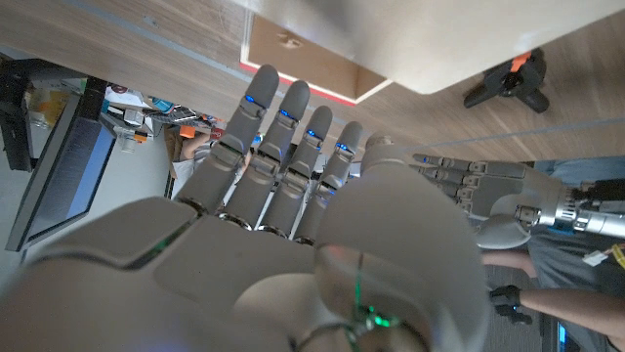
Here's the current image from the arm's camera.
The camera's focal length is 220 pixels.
Camera-to-spot at <175, 158> range? -> Approximately 158.2 cm.
what is distance of the spot at <553, 69> to the camera -> Approximately 26.2 cm.
The spot at <131, 166>: less than 100 cm from camera? -> No.
Which of the spot at <395, 34> and the spot at <488, 256> is at the greater distance from the camera? -> The spot at <488, 256>.
Find the depth of the spot at <85, 64>. -> Approximately 41.4 cm.
Between the spot at <85, 64> and the spot at <356, 33>, what's the distance? -> Approximately 56.1 cm.
